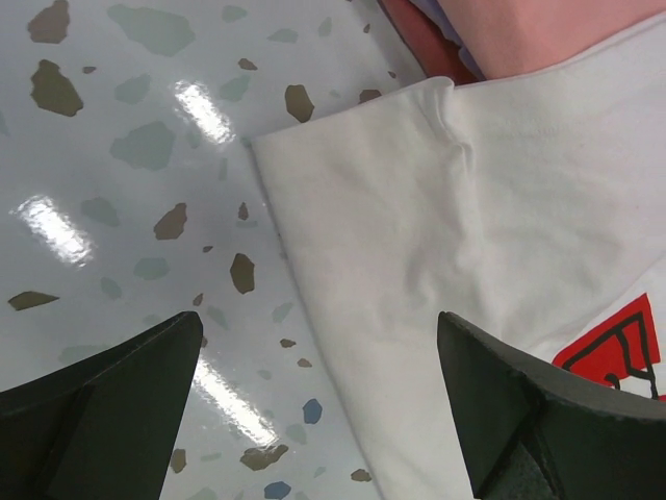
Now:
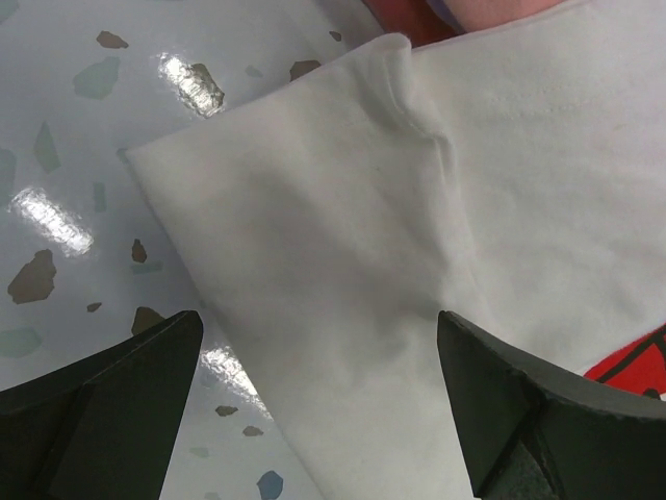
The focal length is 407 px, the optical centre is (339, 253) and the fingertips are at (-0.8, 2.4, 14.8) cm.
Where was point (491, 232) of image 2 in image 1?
[494, 217]
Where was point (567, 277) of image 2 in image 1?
[546, 255]
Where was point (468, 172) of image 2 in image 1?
[482, 171]
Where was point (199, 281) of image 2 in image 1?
[286, 238]
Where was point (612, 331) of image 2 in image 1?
[578, 302]
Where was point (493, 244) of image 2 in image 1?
[495, 225]
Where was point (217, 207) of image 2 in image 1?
[302, 185]
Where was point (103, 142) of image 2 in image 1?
[232, 131]
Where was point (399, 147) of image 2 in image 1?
[436, 151]
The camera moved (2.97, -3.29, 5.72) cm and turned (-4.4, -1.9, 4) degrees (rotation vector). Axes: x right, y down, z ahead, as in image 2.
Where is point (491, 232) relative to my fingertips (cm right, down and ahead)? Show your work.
Match in image 1: (494, 217)
Lens distortion: small
Corrected for the turn = (494, 217) rotated by (4.4, 1.9, -4) degrees = (507, 173)
Parallax in y = 173 - 232 = -59 px
Pixels from centre = 173 - 253 = -80 px
Depth = (focal length * move down - pixels from centre * move ahead) / parallax = (407 * (-3.29) - (-80) * 5.72) / (-59) = (-1339.03 - (-457.6)) / (-59) = -881.43 / (-59) = 14.9 cm
Right of the camera = (x - centre x) * depth / focal length = (491 - 339) * 14.9 / 407 = 5.6 cm
Down from the camera = (y - centre y) * depth / focal length = (232 - 253) * 14.9 / 407 = -0.8 cm
From the fingertips = (right, down, depth) - fingertips = (5.6, -0.8, 14.9) - (-0.8, 2.4, 14.8) = (6.4, -3.2, 0.1) cm
Between the fingers? no
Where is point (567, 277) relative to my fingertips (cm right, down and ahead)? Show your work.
Match in image 1: (546, 255)
Lens distortion: small
Corrected for the turn = (546, 255) rotated by (4.4, 1.9, -4) degrees = (563, 208)
Parallax in y = 208 - 277 = -69 px
Pixels from centre = 208 - 253 = -45 px
Depth = (focal length * move down - pixels from centre * move ahead) / parallax = (407 * (-3.29) - (-45) * 5.72) / (-69) = (-1339.03 - (-257.4)) / (-69) = -1081.63 / (-69) = 15.7 cm
Right of the camera = (x - centre x) * depth / focal length = (567 - 339) * 15.7 / 407 = 8.8 cm
Down from the camera = (y - centre y) * depth / focal length = (277 - 253) * 15.7 / 407 = 0.9 cm
From the fingertips = (right, down, depth) - fingertips = (8.8, 0.9, 15.7) - (-0.8, 2.4, 14.8) = (9.6, -1.5, 0.9) cm
Between the fingers? no
